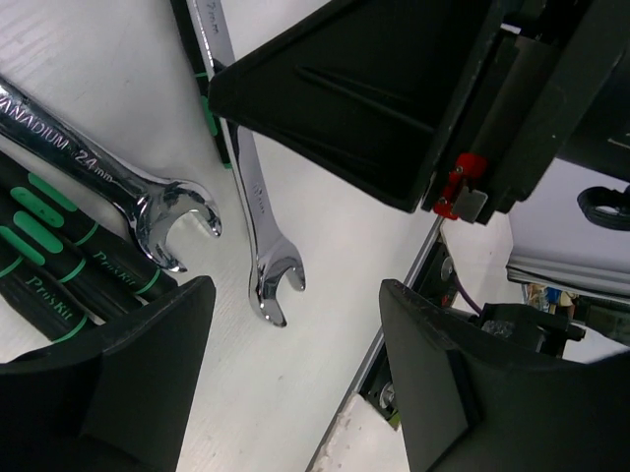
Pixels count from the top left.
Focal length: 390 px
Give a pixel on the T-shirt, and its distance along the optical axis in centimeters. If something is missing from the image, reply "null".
null

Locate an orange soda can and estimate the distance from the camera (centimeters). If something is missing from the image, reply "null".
null

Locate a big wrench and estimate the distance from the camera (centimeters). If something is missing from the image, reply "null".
(119, 181), 17 cm

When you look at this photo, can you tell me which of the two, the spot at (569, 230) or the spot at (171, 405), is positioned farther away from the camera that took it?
spot at (569, 230)

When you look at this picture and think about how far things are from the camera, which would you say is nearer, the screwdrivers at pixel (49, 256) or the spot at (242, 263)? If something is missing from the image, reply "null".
screwdrivers at pixel (49, 256)

